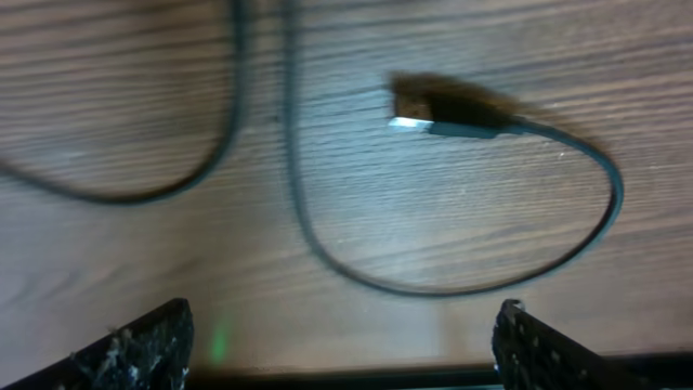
1. Not the pixel distance, the real one: how far is the spot at (x=462, y=280) from the spot at (x=244, y=26)?
7.2 in
2. Can you tell if the spot at (x=334, y=100) is closer to the camera than the spot at (x=613, y=176)? (yes/no)
Yes
3. Find the real distance, not the image one, between the spot at (x=613, y=176) and the spot at (x=334, y=100).
5.0 in
4. Which one is closer to the lens, the spot at (x=244, y=26) or the spot at (x=462, y=280), in this image?
The spot at (x=244, y=26)
